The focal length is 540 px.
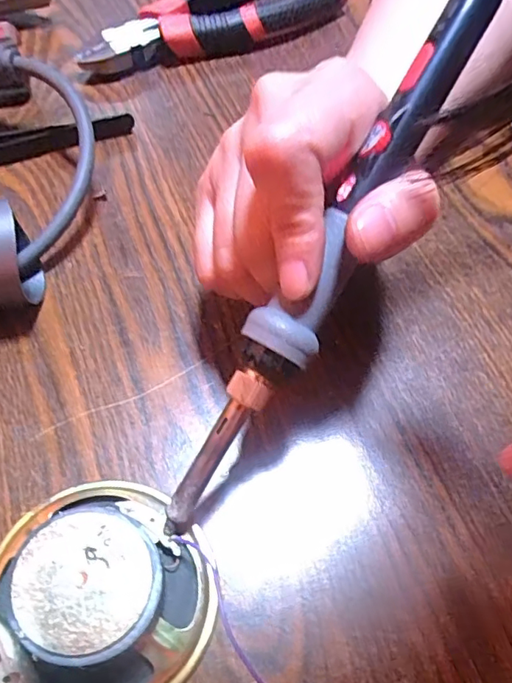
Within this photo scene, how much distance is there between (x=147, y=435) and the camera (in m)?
0.196

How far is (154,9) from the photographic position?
32.6 centimetres

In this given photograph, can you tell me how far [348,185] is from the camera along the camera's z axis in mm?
169

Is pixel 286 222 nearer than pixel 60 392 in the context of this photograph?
Yes

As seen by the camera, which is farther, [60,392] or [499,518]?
[60,392]

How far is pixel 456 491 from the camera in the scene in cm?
18.7

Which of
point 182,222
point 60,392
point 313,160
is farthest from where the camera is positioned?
point 182,222

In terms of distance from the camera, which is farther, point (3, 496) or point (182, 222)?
point (182, 222)

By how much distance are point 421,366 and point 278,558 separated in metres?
0.097

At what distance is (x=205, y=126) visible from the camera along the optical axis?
30.0 cm

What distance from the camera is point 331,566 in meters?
0.169

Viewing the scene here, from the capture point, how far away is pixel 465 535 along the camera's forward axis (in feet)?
0.582

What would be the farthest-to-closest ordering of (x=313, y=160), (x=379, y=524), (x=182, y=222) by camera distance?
(x=182, y=222) > (x=379, y=524) > (x=313, y=160)

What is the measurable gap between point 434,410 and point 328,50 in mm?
243

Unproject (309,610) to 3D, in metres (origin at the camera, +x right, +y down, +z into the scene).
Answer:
(0.017, 0.086, 0.160)

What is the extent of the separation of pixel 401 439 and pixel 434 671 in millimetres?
79

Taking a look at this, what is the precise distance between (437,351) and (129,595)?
0.151 metres

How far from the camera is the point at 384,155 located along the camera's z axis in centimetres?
16.7

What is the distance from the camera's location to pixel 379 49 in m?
0.286

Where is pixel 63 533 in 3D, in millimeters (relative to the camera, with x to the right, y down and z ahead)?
(-57, 57, 150)

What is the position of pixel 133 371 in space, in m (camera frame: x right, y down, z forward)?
(-0.048, 0.013, 0.212)

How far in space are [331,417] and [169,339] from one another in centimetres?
7.3

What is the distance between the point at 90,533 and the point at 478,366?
16.0 cm
